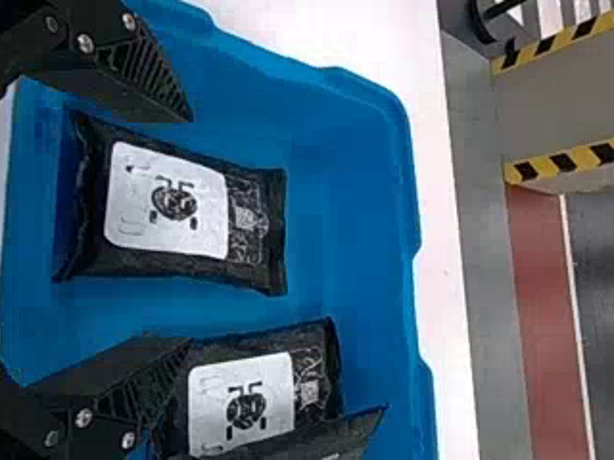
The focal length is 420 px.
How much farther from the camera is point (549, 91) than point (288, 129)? 1733 millimetres
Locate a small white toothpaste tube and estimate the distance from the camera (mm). not in view
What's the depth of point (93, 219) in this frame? 211 millimetres
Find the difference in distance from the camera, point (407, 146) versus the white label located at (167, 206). 79 millimetres
